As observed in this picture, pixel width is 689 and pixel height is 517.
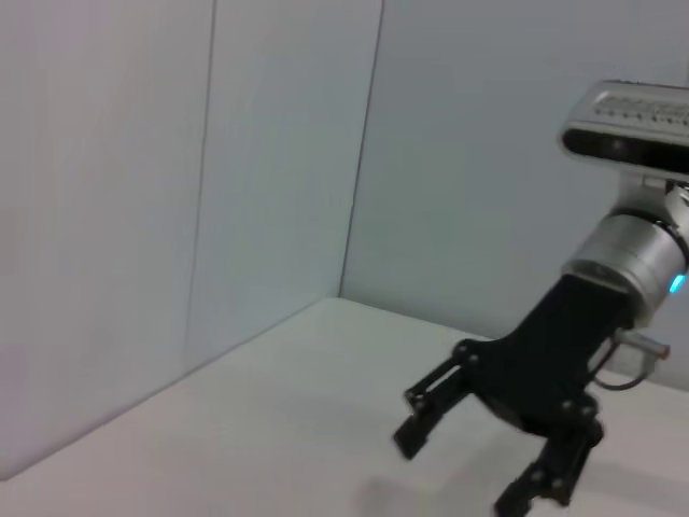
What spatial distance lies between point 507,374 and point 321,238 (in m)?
0.49

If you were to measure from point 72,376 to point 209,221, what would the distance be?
0.19 meters

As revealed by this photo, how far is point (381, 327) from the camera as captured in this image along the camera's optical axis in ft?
2.91

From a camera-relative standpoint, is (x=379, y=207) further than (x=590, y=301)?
Yes

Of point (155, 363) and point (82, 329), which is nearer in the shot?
point (82, 329)

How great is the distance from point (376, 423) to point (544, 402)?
265 millimetres

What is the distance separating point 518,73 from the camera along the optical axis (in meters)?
0.84

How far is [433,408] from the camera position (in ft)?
1.41

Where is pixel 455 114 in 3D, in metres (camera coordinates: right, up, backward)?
(0.157, 0.195, -0.873)

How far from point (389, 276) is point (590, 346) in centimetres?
56.0

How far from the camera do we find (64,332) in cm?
48.6

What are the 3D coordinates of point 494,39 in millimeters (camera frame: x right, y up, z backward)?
(200, 282, -839)

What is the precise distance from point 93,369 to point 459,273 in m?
0.54

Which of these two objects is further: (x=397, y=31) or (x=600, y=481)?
(x=397, y=31)

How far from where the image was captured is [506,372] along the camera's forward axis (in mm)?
412

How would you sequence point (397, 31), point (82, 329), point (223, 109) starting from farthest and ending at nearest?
point (397, 31) → point (223, 109) → point (82, 329)

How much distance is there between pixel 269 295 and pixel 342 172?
21.1cm

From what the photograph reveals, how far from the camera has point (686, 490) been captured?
60.5cm

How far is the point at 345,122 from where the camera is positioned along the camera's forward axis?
84.9 centimetres

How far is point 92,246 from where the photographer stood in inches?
19.23

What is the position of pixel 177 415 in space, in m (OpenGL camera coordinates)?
(-0.143, -0.137, -0.587)

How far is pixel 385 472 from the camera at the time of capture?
553mm

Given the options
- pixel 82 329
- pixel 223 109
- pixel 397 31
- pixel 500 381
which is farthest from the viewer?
pixel 397 31
